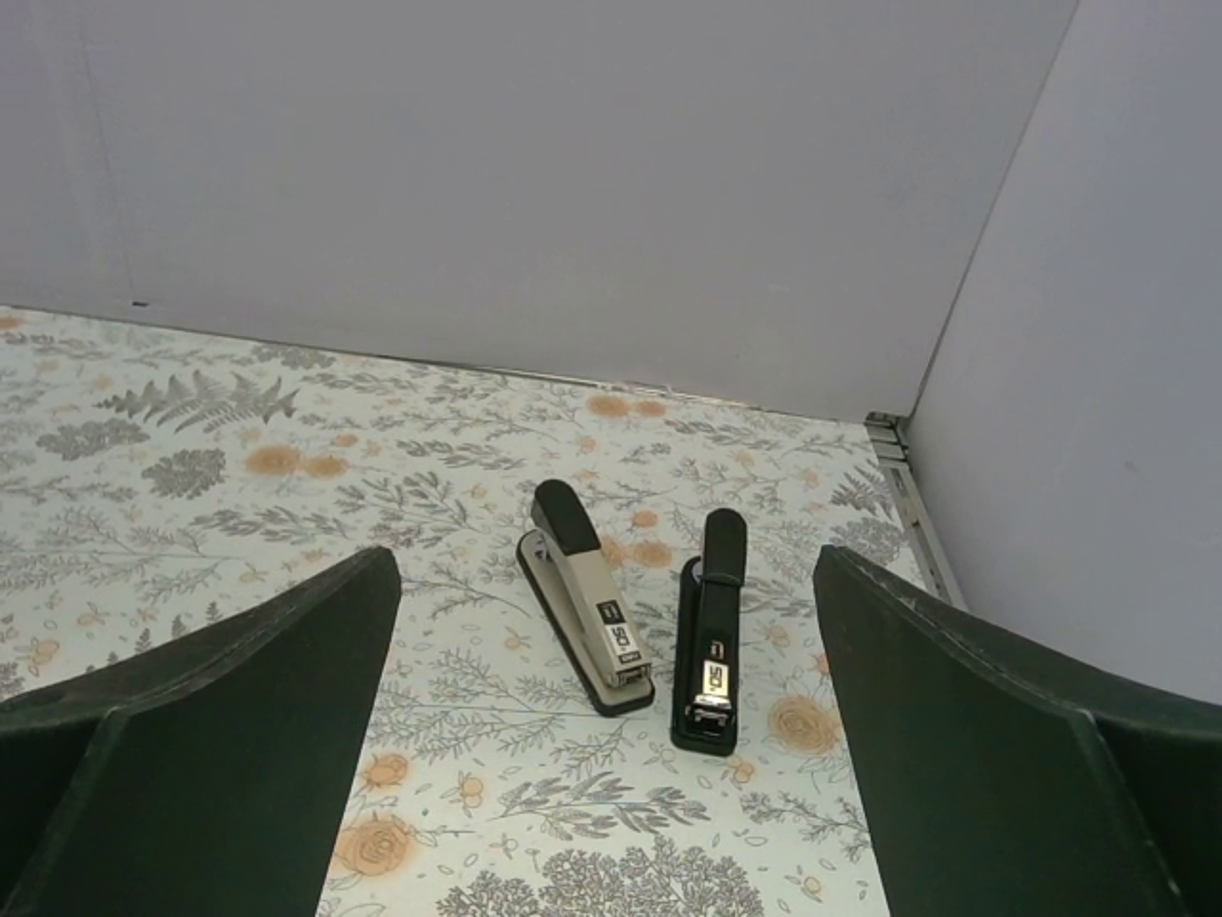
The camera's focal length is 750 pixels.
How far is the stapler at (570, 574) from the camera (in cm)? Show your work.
Physical size ≈ 14.6 cm
Edges: (533, 499), (638, 708)
Apparent size = √((638 − 533)² + (708 − 499)²) = 234 px
Depth = focal length × physical size / apparent size = 750 × 14.6 / 234 = 46.8 cm
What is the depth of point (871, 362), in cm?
73.0
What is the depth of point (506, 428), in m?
0.653
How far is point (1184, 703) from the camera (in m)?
0.075
